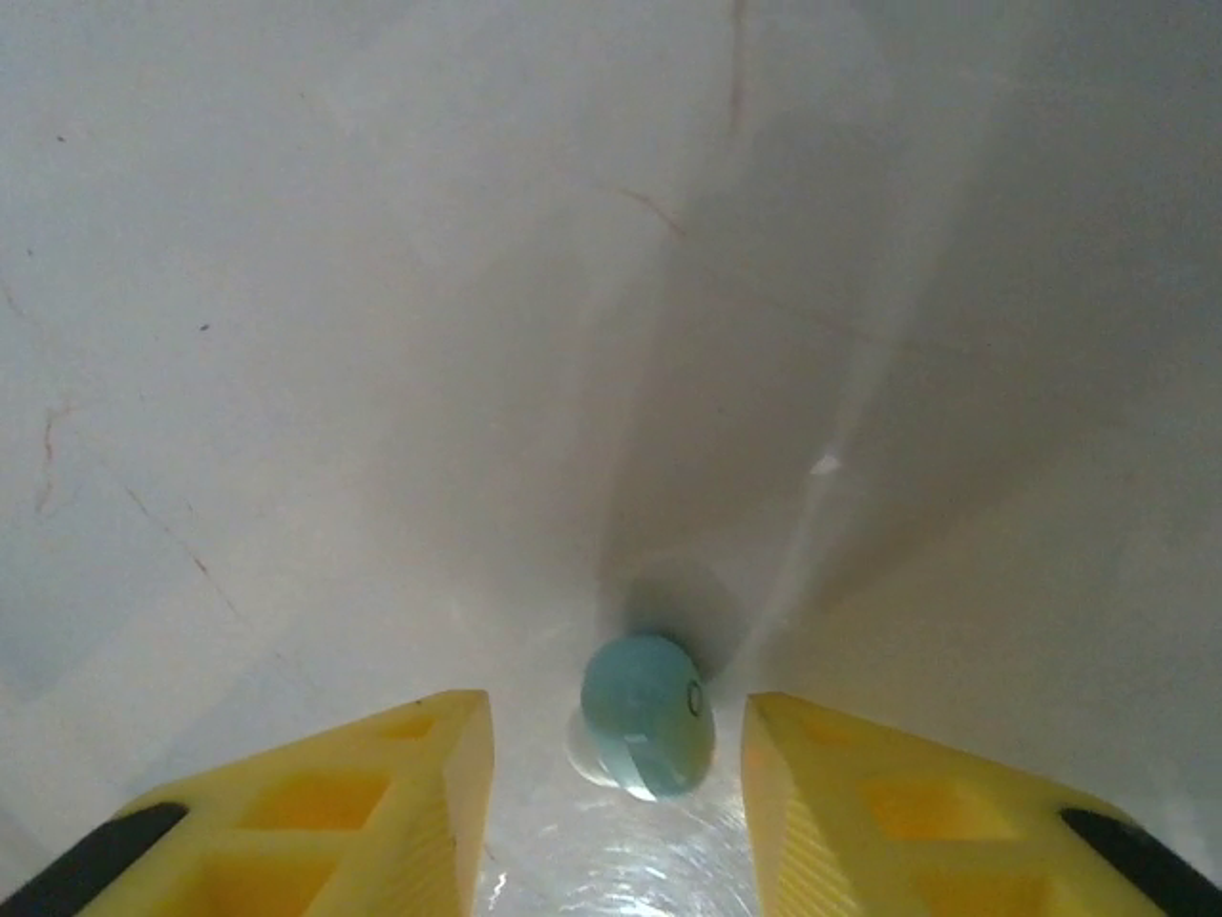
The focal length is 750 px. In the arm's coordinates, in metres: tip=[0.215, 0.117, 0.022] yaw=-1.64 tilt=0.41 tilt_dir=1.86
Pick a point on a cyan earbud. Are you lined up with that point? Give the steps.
Cyan earbud: at (646, 711)
Where the gripper would land: (618, 727)
Error right in the image: about 0.004 m
Error up in the image: about 0.006 m
Image right, in the arm's axes = (cos(yaw), sin(yaw)) = (cos(-1.64), sin(-1.64)) = (-0.069, -0.998)
Image up, in the arm's axes = (-sin(yaw), cos(yaw)) = (0.998, -0.069)
Move = error right * image right + error up * image up = 0.004 * (-0.069, -0.998) + 0.006 * (0.998, -0.069) = (0.006, -0.004) m
Goal = tip + move = (0.215, 0.117) + (0.006, -0.004) = (0.221, 0.113) m
Distance to move = sqrt(0.006^2 + (-0.004)^2) = 0.007 m
Lined up (within 0.02 m)? 0.007 < 0.02, so yes
